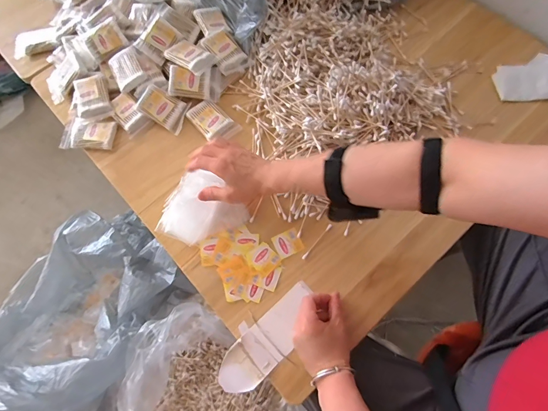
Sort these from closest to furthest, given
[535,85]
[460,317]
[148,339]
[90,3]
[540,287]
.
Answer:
[540,287]
[535,85]
[90,3]
[148,339]
[460,317]

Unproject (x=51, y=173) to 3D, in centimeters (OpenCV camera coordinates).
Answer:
(-73.8, -10.6, 110.4)

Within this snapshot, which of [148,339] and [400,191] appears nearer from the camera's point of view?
[400,191]

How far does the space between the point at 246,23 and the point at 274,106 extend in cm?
15.5

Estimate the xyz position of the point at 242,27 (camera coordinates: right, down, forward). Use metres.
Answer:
(-0.054, -0.309, 0.579)

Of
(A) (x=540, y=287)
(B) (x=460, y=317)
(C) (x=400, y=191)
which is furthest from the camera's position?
(B) (x=460, y=317)

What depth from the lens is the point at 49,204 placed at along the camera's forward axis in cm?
106.0

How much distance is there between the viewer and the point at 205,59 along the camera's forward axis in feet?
1.860

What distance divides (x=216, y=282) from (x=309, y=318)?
15.2 centimetres

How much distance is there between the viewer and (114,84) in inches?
23.46

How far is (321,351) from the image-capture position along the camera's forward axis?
0.419 m

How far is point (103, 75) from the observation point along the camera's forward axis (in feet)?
1.955

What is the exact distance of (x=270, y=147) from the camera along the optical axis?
56.0cm

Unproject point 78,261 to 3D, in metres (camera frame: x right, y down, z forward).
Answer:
(-0.527, 0.151, 0.900)

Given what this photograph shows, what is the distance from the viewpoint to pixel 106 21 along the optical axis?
57.8 centimetres

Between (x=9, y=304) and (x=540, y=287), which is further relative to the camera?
(x=9, y=304)

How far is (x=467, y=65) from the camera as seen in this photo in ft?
1.806

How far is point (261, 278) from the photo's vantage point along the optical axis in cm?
49.7

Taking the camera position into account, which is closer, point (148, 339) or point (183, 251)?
point (183, 251)

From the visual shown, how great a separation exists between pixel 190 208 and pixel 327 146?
0.238 metres

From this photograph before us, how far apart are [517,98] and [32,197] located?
1.307 metres

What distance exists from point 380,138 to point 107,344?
71.6cm

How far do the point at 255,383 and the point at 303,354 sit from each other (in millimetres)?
81
